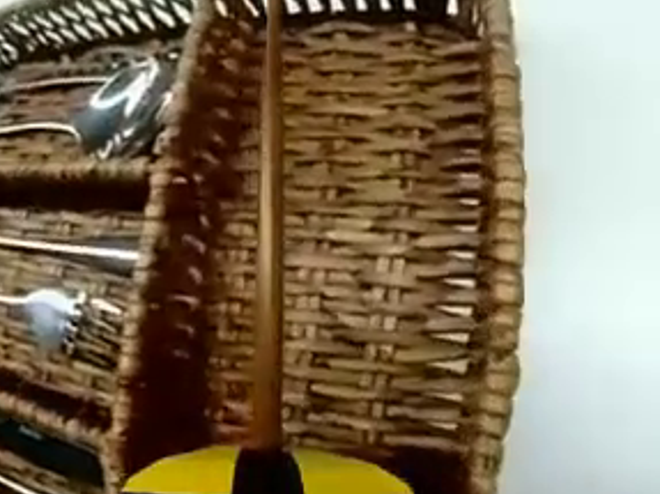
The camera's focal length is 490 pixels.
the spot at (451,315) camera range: 6 in
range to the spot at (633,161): 6 in
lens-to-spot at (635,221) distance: 6 in
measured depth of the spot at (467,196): 6 in
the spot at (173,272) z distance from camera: 5 in
